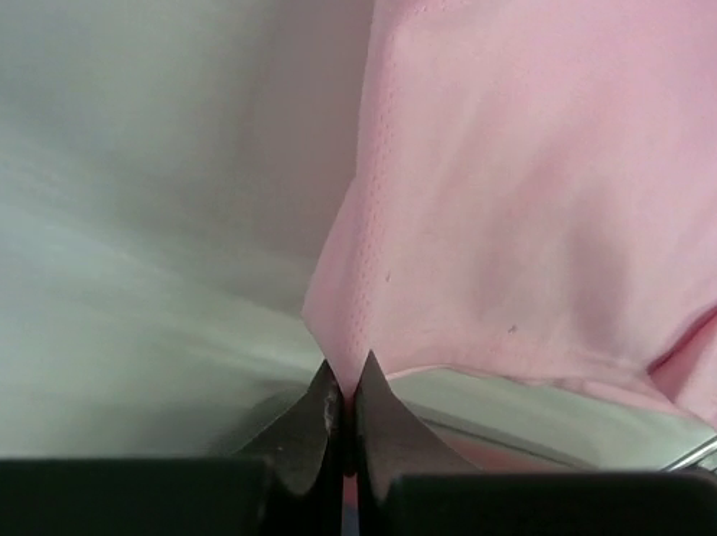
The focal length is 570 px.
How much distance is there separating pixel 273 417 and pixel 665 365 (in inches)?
6.96

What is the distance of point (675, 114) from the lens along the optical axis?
0.168 m

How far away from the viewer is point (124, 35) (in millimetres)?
123

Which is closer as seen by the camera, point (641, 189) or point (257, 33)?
point (257, 33)

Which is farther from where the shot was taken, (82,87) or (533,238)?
(533,238)

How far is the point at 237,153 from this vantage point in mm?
147

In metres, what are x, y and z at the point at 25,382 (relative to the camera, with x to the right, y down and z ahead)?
(-0.108, 0.037, 0.180)

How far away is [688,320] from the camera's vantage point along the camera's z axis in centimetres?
23.9

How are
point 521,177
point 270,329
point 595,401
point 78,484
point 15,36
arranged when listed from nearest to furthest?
point 78,484 → point 15,36 → point 521,177 → point 270,329 → point 595,401

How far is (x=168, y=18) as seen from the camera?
0.404 ft

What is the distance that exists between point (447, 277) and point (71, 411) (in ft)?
0.453

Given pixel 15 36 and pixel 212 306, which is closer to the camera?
pixel 15 36

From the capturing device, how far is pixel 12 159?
5.29 inches

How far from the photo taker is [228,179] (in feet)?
0.497

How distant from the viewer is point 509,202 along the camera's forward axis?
0.172 metres

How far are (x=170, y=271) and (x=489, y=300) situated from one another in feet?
0.350

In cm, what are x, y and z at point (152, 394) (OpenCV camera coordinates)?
(-7.3, 4.5, 19.8)

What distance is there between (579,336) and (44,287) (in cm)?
19.1

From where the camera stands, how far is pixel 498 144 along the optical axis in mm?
158

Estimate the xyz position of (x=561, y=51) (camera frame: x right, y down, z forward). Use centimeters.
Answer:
(5.2, -5.5, 14.5)

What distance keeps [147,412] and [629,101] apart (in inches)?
7.40

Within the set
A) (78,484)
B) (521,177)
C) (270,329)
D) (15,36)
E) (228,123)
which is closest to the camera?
(78,484)

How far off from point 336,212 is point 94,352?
0.090 metres
